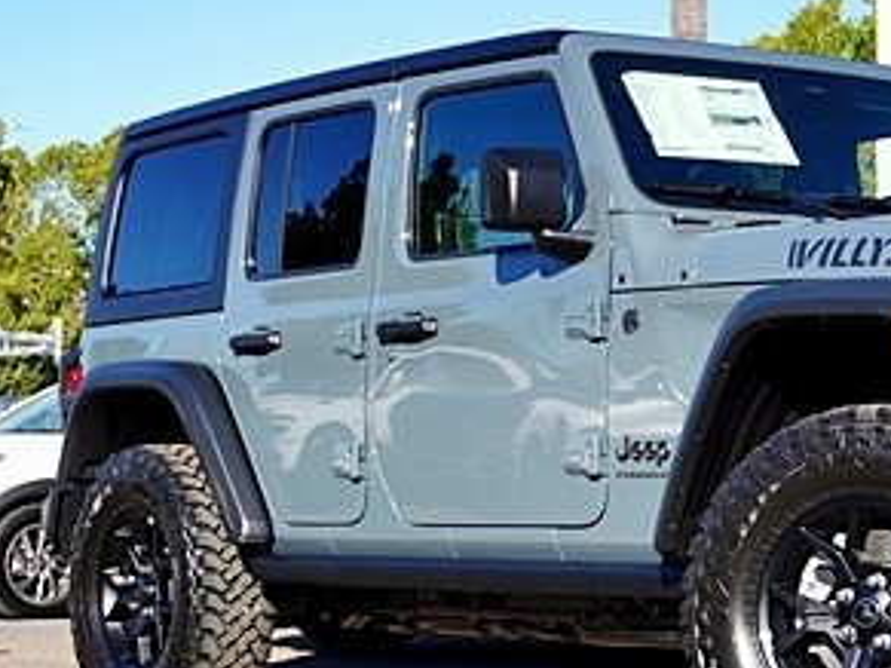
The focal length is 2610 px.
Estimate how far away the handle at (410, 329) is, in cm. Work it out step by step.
Edges: (375, 333), (438, 324)
Actual size ≈ 16.4 cm
Apparent size = √((438 − 375)² + (333 − 324)²) = 64 px
Distance = focal length × actual size / apparent size = 2610 × 16.4 / 64 = 668.8 cm
